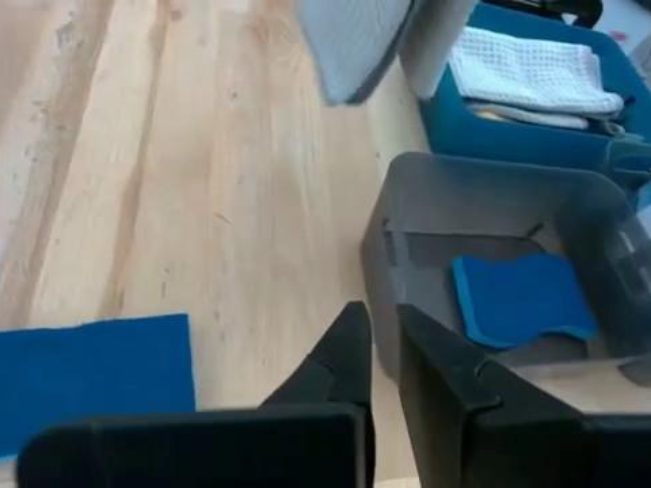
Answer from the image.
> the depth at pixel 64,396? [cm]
Looks like 22.6 cm.
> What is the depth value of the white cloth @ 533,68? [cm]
42.6 cm.
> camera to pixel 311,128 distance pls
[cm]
39.0 cm.
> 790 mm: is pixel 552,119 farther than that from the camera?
No
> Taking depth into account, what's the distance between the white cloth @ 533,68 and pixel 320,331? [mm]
I get 341 mm.
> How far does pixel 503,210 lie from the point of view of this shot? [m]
The camera is 0.345 m from pixel 503,210.
